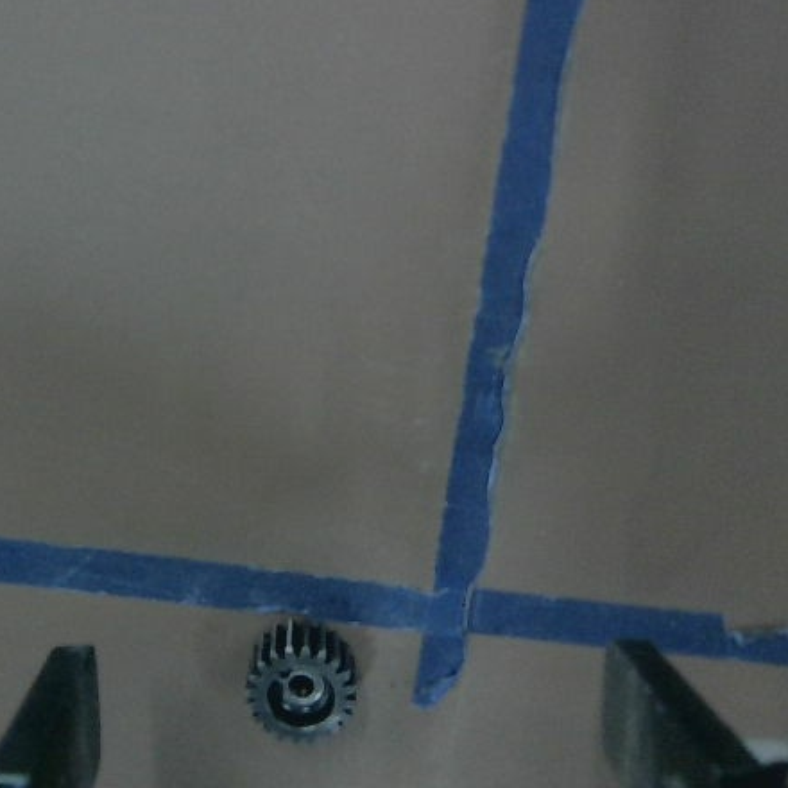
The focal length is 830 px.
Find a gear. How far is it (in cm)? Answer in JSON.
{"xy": [301, 676], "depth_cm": 16.7}
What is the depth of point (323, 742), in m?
0.18
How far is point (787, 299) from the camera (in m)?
0.16
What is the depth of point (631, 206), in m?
0.15
